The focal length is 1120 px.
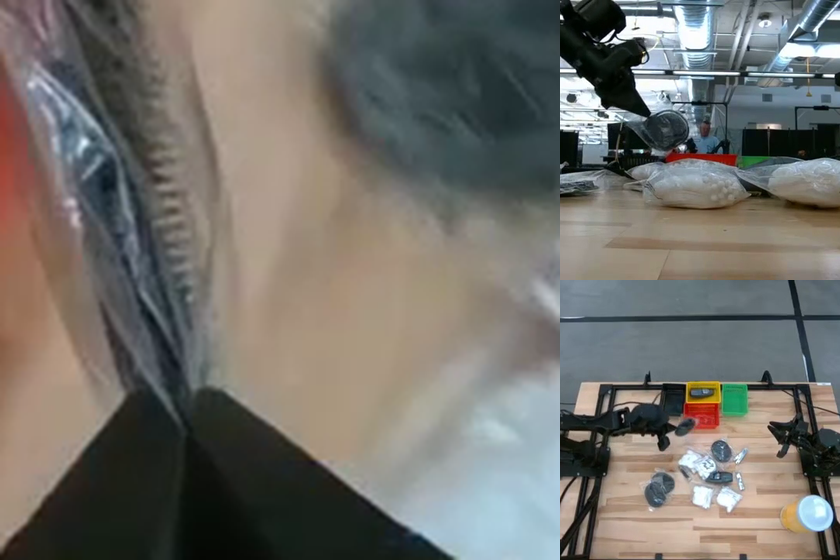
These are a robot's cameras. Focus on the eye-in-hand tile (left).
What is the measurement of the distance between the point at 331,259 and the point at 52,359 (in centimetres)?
7.3

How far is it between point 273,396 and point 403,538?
17.7 centimetres

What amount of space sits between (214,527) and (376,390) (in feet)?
0.575

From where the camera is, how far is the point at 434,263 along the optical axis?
28.1 cm

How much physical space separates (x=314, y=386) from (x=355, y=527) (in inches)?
7.05

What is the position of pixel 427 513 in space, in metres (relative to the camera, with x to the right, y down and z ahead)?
(0.028, 0.045, 0.226)

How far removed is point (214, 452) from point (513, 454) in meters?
0.162

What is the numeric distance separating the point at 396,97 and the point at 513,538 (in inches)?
4.72

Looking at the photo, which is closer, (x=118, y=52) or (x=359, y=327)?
(x=118, y=52)

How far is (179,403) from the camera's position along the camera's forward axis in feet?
0.337

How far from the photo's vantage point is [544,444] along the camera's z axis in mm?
243

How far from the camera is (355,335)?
26.6 cm

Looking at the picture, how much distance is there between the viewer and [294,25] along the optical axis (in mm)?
310

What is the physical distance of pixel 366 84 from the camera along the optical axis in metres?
0.295

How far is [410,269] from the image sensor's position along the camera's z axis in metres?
0.278

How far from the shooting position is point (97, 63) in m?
0.117

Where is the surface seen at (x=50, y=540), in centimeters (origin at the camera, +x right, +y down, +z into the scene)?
(-1.5, 1.7, 7.1)

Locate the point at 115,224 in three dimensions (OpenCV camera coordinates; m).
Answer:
(-0.017, -0.006, 0.111)

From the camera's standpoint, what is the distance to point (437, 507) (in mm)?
228
